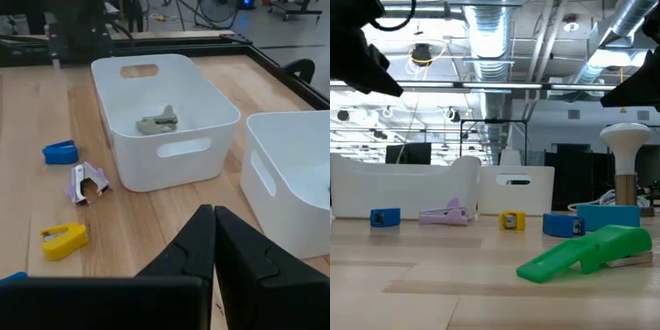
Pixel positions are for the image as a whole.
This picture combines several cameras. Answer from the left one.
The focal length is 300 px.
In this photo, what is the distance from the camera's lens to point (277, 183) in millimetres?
251

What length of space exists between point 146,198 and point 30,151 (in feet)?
0.552

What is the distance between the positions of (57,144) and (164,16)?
3.561m

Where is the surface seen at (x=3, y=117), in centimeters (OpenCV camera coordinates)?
(-23.0, -6.9, 44.7)

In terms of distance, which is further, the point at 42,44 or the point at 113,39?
the point at 113,39

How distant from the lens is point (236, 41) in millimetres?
711

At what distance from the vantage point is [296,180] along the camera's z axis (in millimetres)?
354

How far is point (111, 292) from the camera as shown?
0.036 metres

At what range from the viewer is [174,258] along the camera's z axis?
6.7cm

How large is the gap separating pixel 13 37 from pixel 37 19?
23.1 cm

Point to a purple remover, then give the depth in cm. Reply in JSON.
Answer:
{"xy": [81, 178], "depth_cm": 33.5}

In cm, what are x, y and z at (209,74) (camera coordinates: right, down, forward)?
(9.0, -18.0, 59.6)

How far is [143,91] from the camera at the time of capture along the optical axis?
45.7 cm

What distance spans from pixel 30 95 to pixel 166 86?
0.733 feet

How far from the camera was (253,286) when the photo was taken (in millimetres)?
59

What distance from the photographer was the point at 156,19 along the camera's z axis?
3498mm

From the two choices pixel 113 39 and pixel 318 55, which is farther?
pixel 318 55

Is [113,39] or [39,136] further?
[113,39]
